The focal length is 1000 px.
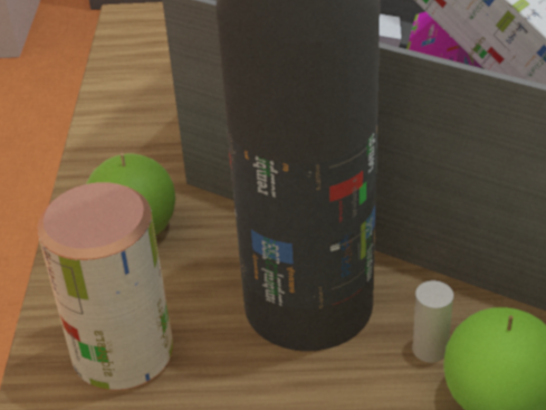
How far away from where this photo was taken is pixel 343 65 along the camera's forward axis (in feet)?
1.70

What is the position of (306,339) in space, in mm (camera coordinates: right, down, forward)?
(21, 86, 645)

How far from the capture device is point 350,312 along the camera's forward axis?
25.24 inches

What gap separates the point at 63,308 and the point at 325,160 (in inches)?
7.18

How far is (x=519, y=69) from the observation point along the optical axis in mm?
688

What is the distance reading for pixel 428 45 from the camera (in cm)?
77.5

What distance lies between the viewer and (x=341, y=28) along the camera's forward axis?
504 millimetres

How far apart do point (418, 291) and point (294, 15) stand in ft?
0.68

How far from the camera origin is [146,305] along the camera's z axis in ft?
1.96

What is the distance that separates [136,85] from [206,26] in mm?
236

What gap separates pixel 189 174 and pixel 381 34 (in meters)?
0.20

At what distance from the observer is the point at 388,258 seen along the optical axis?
0.71 metres

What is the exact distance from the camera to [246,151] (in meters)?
0.56

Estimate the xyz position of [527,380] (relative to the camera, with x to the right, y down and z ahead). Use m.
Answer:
(0.141, 0.097, 0.561)

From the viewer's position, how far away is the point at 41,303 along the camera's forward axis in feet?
2.29

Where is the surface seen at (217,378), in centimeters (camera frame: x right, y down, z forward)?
(-3.6, 11.0, 63.9)
